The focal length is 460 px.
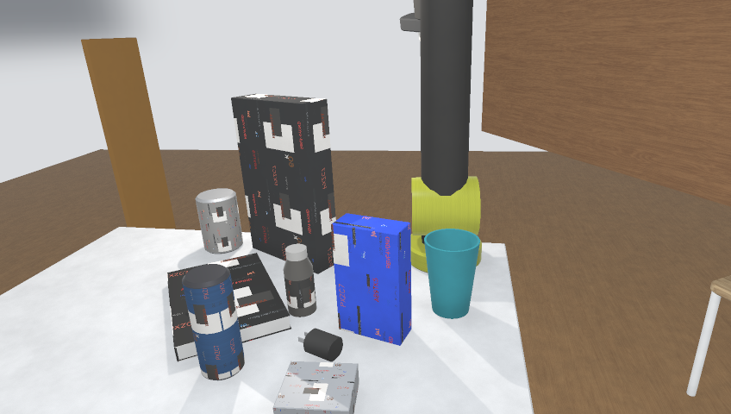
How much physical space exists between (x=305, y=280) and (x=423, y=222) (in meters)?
0.22

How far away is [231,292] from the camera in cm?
53.9

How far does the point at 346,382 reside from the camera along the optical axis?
505 mm

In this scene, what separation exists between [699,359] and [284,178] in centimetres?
168.6

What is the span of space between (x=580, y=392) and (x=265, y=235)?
4.842 feet

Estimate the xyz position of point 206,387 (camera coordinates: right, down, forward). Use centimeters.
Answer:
(-18.8, 21.3, 54.9)

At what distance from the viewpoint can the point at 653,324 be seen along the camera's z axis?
82.89 inches

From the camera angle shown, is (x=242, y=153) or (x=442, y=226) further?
(x=242, y=153)

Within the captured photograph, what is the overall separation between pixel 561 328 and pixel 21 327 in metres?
2.03

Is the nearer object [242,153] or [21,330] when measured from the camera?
[21,330]

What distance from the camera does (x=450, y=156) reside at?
0.73m

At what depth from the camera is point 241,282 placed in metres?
0.73

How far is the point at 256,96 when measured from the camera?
0.80 meters

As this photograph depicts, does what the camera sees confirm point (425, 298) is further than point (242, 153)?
No

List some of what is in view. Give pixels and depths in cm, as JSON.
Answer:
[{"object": "box", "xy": [373, 277], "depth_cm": 58.5}, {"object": "can", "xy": [214, 321], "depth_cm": 52.7}]

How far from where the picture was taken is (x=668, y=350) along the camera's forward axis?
1938 mm

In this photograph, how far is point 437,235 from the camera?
67.1 centimetres

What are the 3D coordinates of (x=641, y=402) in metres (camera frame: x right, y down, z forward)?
(1.002, 0.708, 1.685)
